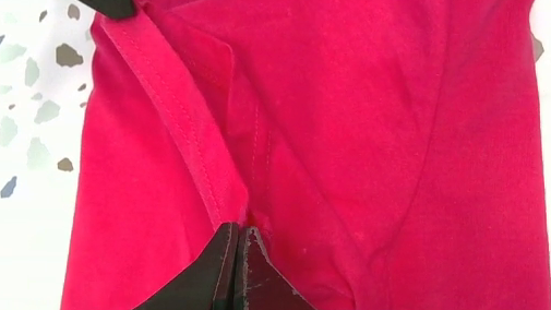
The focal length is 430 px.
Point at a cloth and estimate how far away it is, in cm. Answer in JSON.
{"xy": [318, 79], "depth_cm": 21.2}
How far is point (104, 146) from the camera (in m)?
0.241
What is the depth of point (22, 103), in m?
0.277
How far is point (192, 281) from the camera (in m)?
0.094
